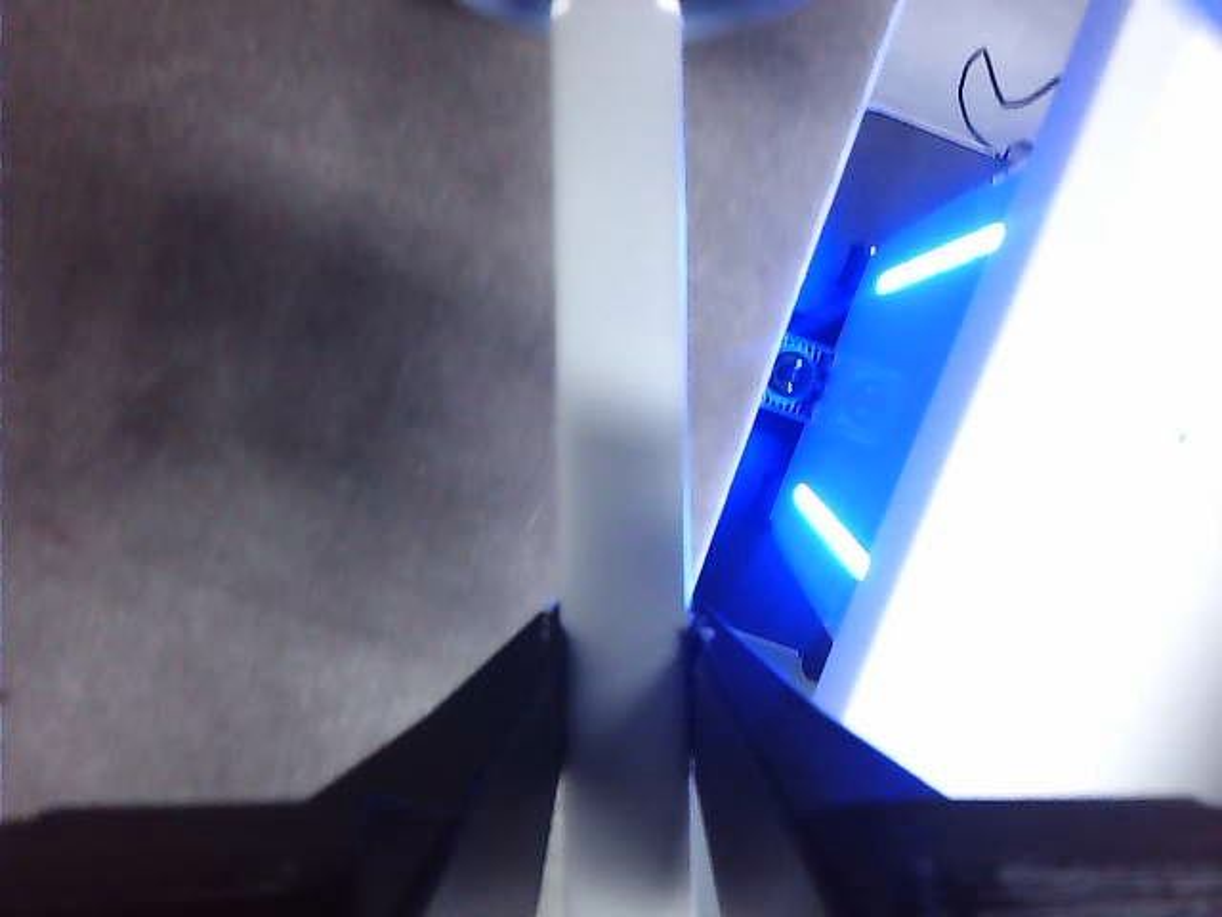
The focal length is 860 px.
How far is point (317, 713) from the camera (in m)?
0.217
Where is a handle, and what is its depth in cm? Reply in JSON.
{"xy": [621, 381], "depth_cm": 11.3}
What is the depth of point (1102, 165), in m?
0.213
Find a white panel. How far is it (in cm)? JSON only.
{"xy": [1070, 478], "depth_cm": 22.3}
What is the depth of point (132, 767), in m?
0.215
